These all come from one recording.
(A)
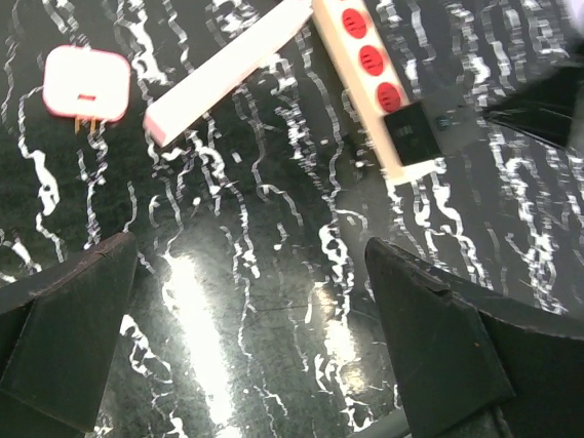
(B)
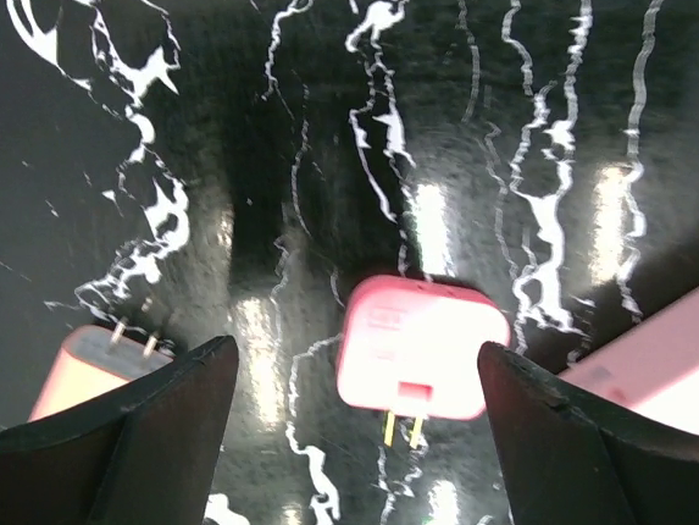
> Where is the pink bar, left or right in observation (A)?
left
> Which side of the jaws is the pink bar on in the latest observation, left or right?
right
